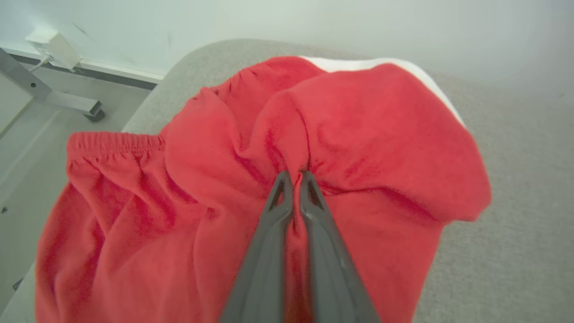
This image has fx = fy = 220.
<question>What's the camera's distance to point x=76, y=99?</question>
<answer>55.1 cm</answer>
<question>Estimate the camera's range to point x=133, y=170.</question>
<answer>13.2 cm</answer>
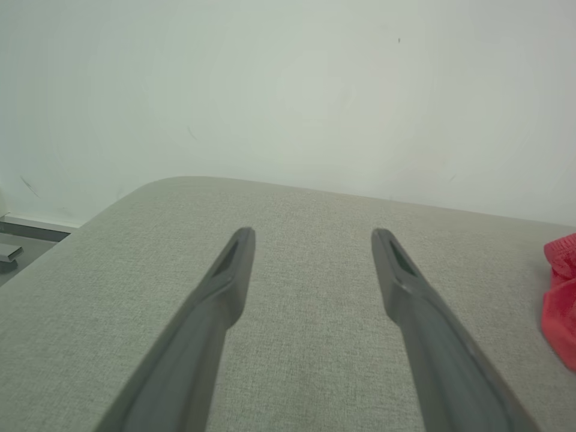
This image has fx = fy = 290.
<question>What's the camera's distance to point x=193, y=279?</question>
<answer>27.4 cm</answer>
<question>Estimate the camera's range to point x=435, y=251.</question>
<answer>33.3 cm</answer>
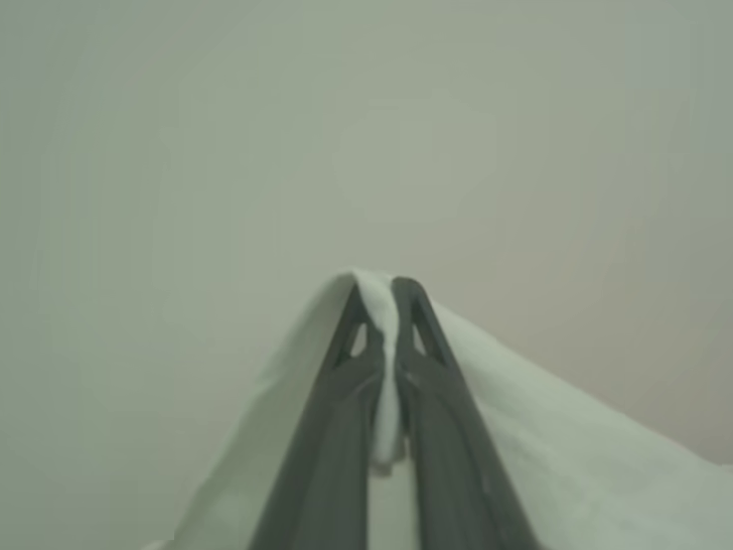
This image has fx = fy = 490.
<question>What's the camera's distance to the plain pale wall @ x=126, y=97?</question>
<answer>22.0 cm</answer>
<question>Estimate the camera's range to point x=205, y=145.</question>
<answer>22.8 cm</answer>
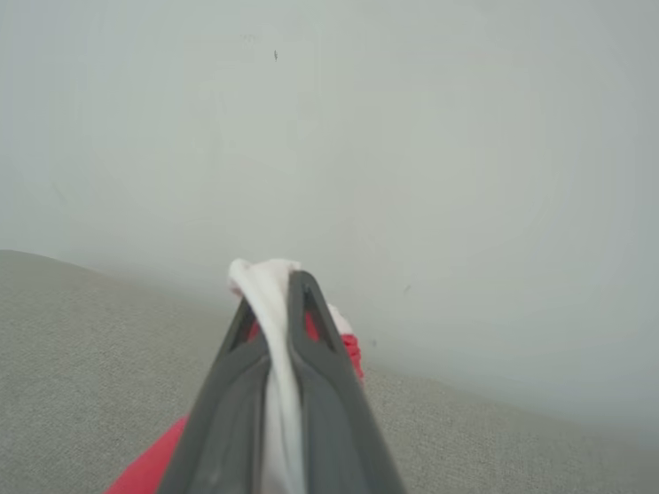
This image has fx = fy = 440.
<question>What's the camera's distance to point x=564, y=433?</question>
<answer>31.0 cm</answer>
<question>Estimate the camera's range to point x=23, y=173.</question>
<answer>72.6 cm</answer>
